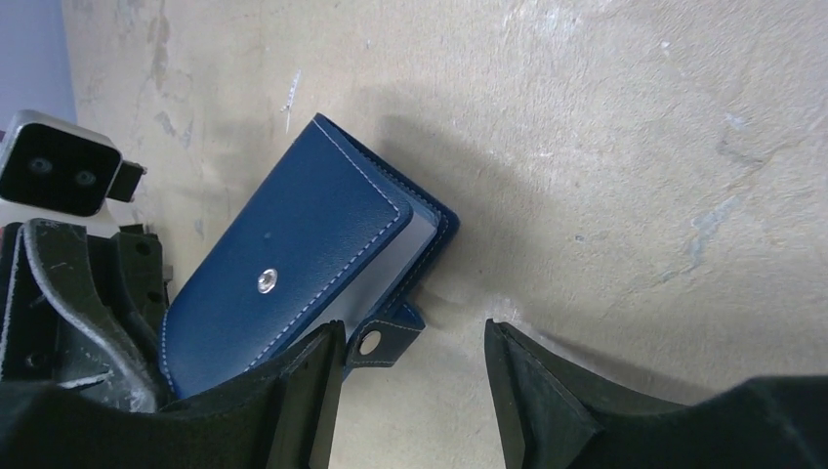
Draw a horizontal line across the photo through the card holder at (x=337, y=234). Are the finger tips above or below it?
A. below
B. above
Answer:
A
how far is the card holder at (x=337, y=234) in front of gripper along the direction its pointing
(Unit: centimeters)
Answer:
1.0 centimeters
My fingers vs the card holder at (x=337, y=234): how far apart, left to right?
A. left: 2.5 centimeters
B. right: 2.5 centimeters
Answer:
A
